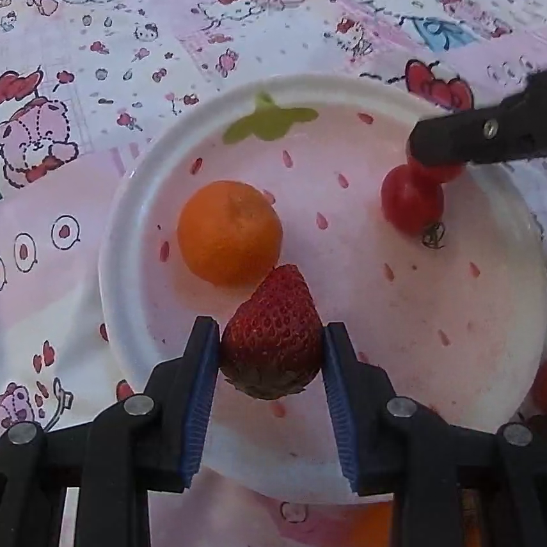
So the gripper opens to 7.4 cm. Is the strawberry @ (270,351) narrow enough for it? Yes or no?
Answer: Yes.
How far should the white strawberry-print plate @ (451,319) move left/right, up/down and forward/back, in the camera's frame, to reach where the cherry tomato @ (412,210) is?
Answer: Left 2.0 cm; up 5.1 cm; forward 0.4 cm.
Would a robot that picked up the white strawberry-print plate @ (451,319) and carried it to the strawberry @ (270,351) need to move it farther from the camera or closer to the camera?
Answer: Closer.
